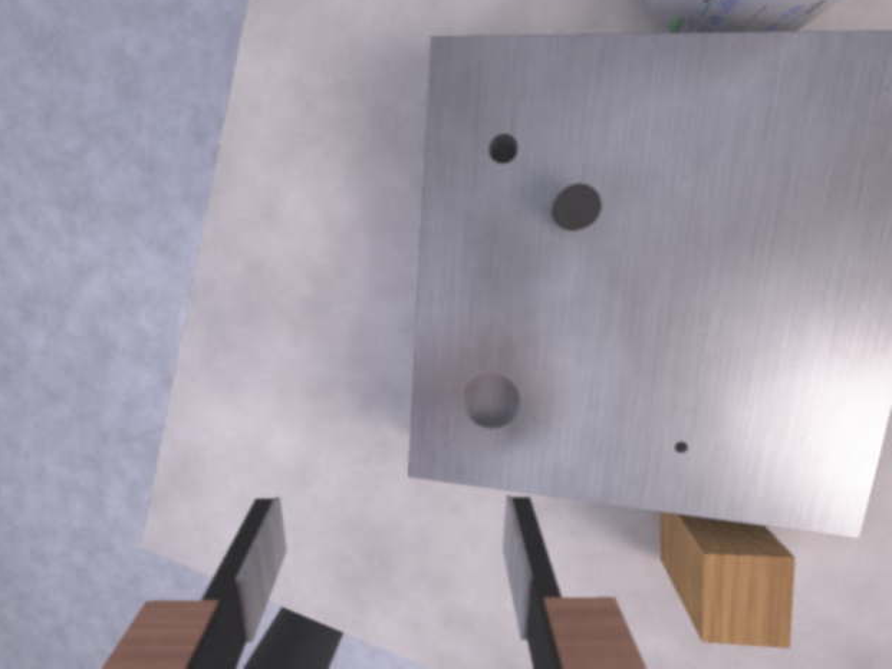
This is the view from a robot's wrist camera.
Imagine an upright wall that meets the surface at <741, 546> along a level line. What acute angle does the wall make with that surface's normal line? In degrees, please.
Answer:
90
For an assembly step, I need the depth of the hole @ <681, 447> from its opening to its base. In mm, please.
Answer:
4
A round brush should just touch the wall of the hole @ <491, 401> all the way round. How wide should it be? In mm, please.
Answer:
21
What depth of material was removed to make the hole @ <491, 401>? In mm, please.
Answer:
6
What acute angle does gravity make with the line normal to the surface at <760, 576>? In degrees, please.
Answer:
0
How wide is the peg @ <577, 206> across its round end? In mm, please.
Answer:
14
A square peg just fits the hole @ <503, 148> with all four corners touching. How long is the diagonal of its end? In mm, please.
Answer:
10
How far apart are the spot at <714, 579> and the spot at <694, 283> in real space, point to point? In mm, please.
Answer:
101
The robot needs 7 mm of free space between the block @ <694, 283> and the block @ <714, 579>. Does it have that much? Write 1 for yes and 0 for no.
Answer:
0
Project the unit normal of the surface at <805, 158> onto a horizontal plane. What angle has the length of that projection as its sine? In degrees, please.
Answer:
0
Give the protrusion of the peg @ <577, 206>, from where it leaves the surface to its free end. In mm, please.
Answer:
10
